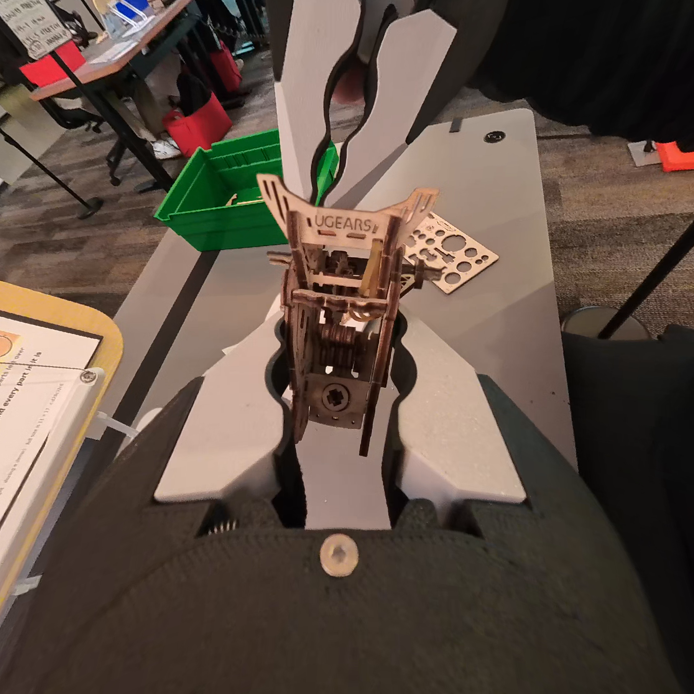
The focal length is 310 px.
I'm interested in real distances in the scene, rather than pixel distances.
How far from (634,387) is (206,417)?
1.339ft

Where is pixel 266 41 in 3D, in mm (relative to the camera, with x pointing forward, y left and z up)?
(3075, 827, 3133)

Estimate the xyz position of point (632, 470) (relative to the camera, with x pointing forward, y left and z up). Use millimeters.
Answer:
(287, -257, -111)

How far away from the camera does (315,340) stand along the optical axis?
131 millimetres

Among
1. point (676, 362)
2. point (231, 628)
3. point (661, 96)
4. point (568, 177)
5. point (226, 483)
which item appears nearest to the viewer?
point (231, 628)

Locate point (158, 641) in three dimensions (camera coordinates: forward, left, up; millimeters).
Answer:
(41, 25, -39)

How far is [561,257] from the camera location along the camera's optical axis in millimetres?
1160

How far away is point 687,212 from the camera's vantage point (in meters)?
1.11

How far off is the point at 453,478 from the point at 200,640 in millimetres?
49

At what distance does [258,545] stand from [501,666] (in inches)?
1.43

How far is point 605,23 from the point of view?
0.601 ft

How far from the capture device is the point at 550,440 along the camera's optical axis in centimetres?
31.4

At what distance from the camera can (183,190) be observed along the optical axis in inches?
23.54

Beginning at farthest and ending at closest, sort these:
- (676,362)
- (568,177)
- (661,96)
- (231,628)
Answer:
(568,177)
(676,362)
(661,96)
(231,628)

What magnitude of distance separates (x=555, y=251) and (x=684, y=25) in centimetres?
116.6

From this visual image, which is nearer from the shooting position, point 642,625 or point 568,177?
point 642,625

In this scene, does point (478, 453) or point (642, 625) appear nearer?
point (642, 625)

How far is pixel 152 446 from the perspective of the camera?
71mm

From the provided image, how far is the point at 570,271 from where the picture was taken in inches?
44.26

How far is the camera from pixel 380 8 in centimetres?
13.0

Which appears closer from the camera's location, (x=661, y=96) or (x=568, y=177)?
(x=661, y=96)

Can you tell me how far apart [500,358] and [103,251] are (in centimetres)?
267.6

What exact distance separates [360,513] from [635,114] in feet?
1.35
